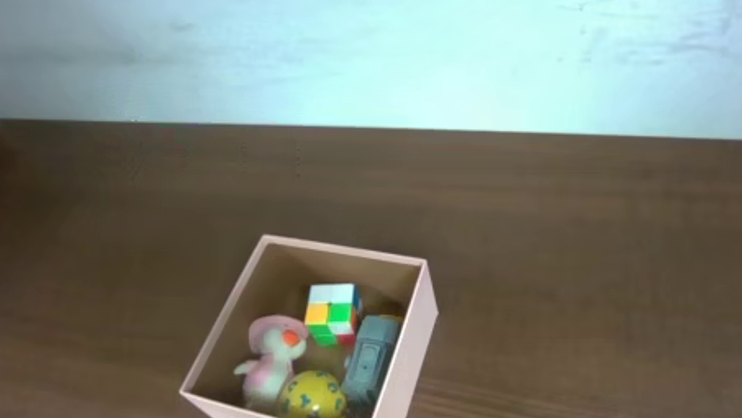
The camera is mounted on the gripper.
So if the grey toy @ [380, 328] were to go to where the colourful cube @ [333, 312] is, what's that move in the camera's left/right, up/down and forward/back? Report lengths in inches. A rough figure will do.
left by 2in, up by 0in, forward by 2in
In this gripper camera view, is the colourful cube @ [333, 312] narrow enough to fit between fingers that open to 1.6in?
no
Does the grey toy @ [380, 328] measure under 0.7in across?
no
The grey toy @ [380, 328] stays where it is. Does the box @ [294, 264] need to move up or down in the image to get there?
down
